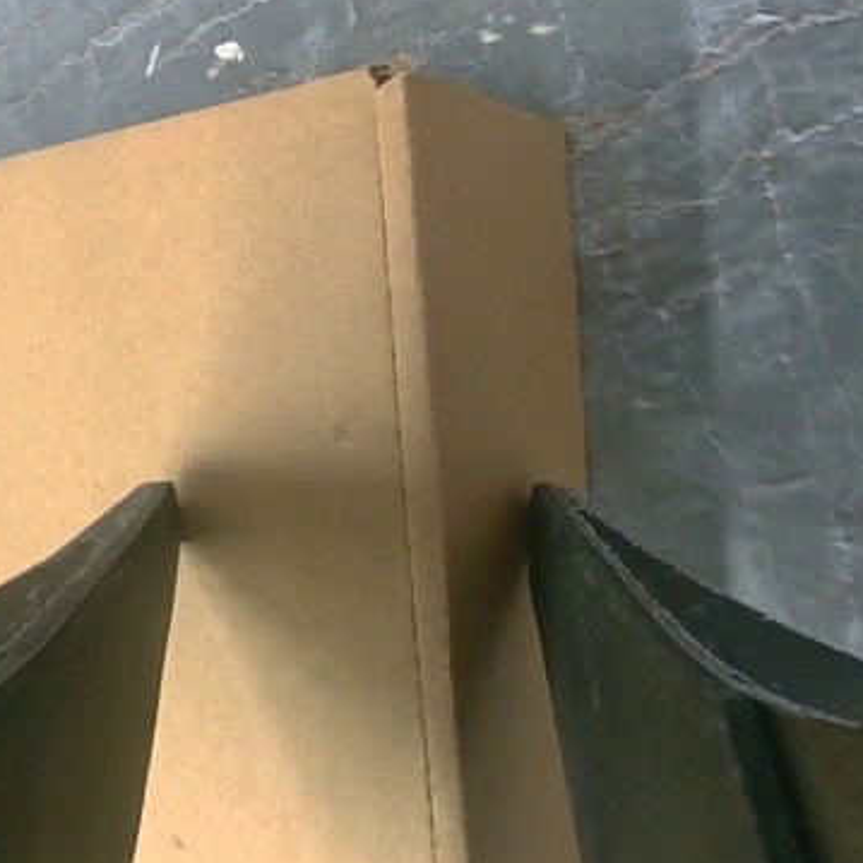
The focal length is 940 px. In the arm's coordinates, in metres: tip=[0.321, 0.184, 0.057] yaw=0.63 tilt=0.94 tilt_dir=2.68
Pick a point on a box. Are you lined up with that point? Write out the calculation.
Box: pixel (289, 301)
Where the gripper would land, going straight down: (355, 506)
Error right in the picture ≈ 0.001 m
Error up in the picture ≈ 0.032 m
Picture right, in the arm's axes = (cos(yaw), sin(yaw)) = (cos(0.63), sin(0.63)) = (0.808, 0.589)
Picture up, in the arm's axes = (-sin(yaw), cos(yaw)) = (-0.589, 0.808)
Move = error right × picture right + error up × picture up = 0.001 × (0.808, 0.589) + 0.032 × (-0.589, 0.808) = (-0.018, 0.026) m
Target = tip + move = (0.321, 0.184) + (-0.018, 0.026) = (0.303, 0.210) m
Distance to move = √((-0.018)² + 0.026²) = 0.032 m
Lined up (within 0.02 m)? 0.032 ≥ 0.02, so no
